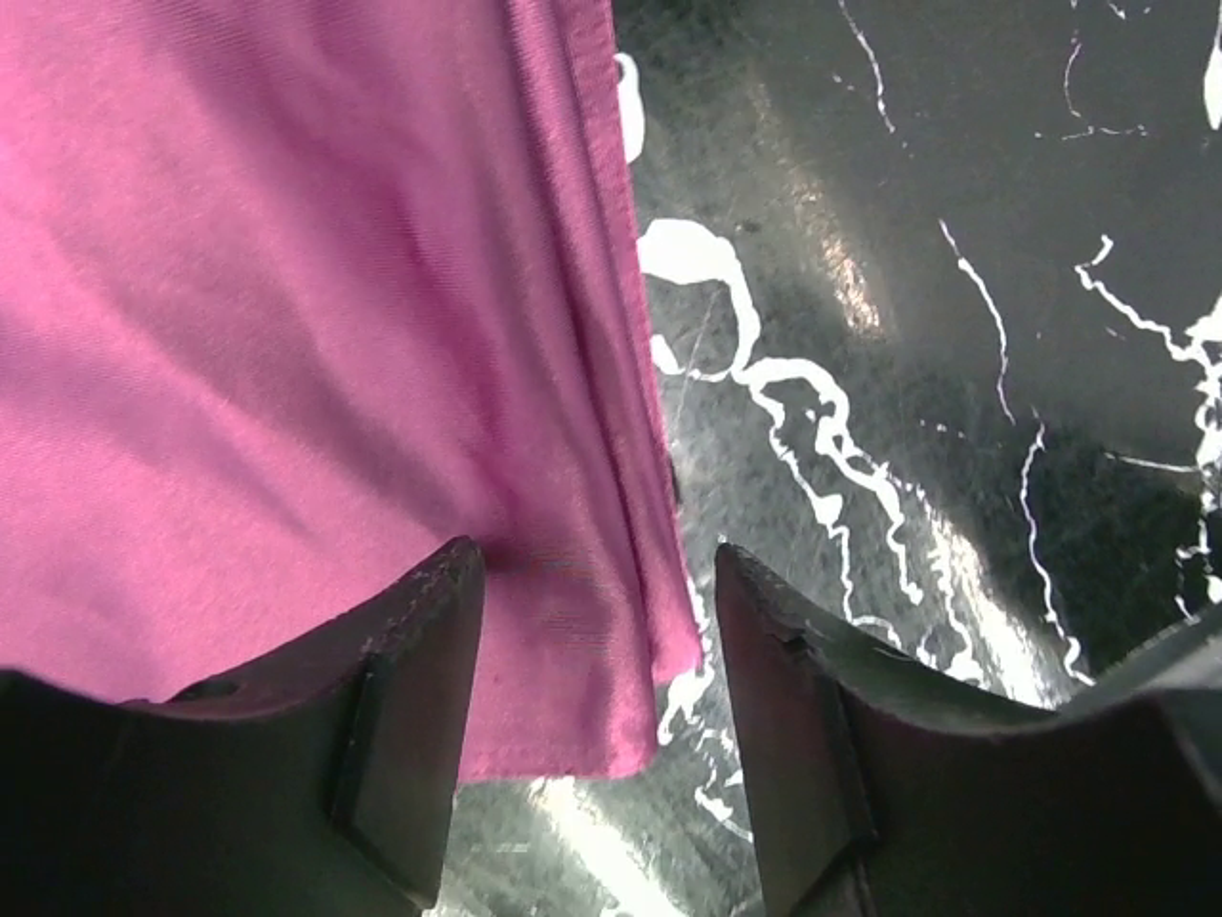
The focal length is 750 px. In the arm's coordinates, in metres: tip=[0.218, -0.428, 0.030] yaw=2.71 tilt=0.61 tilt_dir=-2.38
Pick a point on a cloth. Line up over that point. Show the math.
Cloth: pixel (325, 323)
Where the gripper would land: (595, 547)
Error right in the image ≈ -0.050 m
Error up in the image ≈ 0.046 m
Image right, in the arm's axes = (cos(yaw), sin(yaw)) = (cos(2.71), sin(2.71)) = (-0.908, 0.418)
Image up, in the arm's axes = (-sin(yaw), cos(yaw)) = (-0.418, -0.908)
Move = error right * image right + error up * image up = -0.050 * (-0.908, 0.418) + 0.046 * (-0.418, -0.908) = (0.026, -0.063) m
Goal = tip + move = (0.218, -0.428) + (0.026, -0.063) = (0.244, -0.491) m
Distance to move = sqrt(0.026^2 + (-0.063)^2) = 0.068 m
Already lined up (within 0.02 m)? 0.068 >= 0.02, so no
